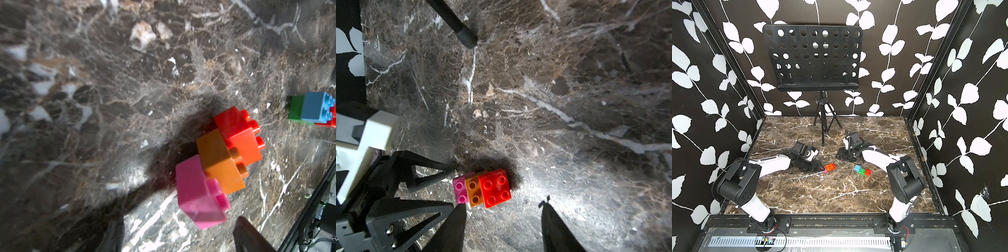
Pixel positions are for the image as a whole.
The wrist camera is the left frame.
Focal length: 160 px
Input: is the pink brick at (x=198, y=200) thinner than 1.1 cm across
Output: no
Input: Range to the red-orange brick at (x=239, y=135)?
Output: 10.4 cm
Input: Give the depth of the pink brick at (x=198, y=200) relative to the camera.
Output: 8.8 cm
